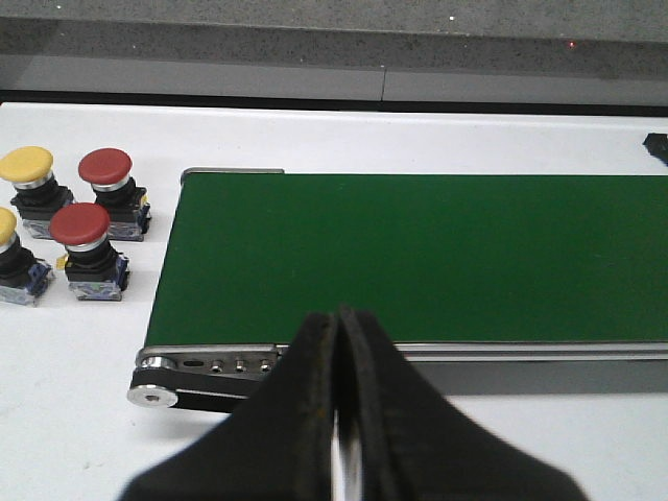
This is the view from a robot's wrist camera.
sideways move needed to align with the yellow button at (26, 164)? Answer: left by 8.9 inches
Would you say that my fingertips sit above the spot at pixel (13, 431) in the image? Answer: yes
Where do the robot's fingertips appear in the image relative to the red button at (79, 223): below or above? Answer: below
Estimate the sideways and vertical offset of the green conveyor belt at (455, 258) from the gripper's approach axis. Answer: right by 3.4 inches and down by 2.8 inches
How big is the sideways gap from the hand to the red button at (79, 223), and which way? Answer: left by 6.6 inches
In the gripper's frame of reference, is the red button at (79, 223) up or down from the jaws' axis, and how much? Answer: down by 1.9 inches
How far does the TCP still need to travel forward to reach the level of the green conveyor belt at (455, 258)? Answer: 9.0 inches
